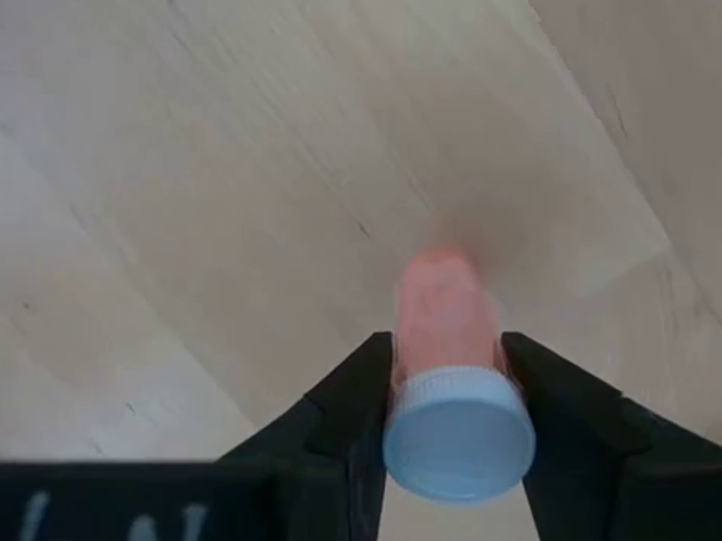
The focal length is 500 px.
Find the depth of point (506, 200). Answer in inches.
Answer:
5.1 in.
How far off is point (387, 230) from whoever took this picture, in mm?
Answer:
140 mm.
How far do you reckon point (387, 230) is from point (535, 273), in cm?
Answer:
4.3 cm.
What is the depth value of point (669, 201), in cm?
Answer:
12.1 cm.
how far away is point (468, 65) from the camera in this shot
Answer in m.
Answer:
0.122 m.
